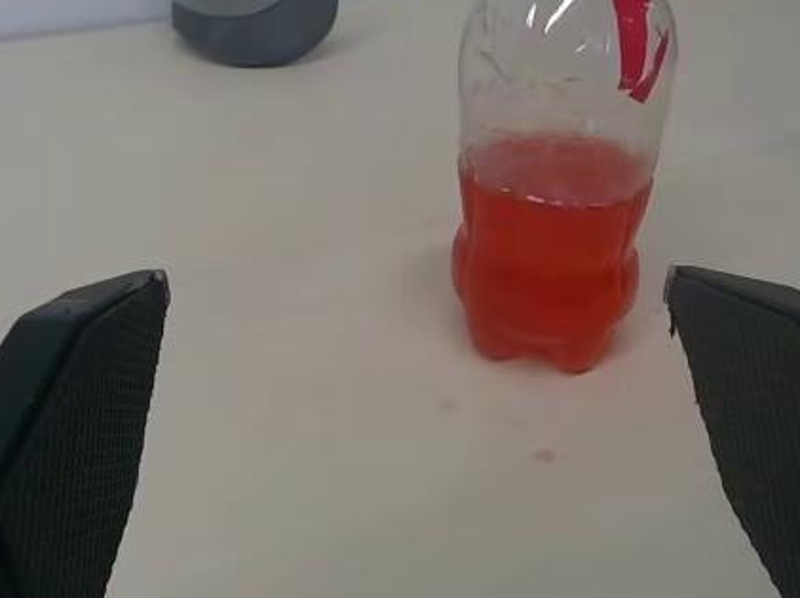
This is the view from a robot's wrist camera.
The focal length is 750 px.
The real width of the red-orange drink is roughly 6.2 centimeters.
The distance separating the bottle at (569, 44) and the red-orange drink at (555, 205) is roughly 4.9 centimeters.
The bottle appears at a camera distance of 20.3 centimeters.
